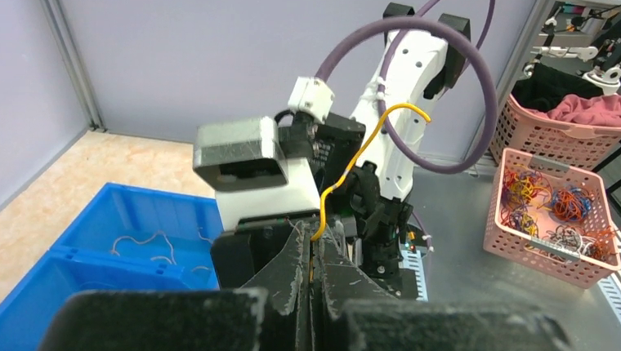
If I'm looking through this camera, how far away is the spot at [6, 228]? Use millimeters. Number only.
665

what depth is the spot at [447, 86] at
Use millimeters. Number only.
455

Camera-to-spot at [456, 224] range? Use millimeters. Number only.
761

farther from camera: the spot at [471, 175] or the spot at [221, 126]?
spot at [471, 175]

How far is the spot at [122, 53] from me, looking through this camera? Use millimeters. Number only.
856

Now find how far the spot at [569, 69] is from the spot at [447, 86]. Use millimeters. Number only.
1041

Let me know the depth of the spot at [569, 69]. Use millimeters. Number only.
1187

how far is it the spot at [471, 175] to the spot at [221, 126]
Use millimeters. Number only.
861

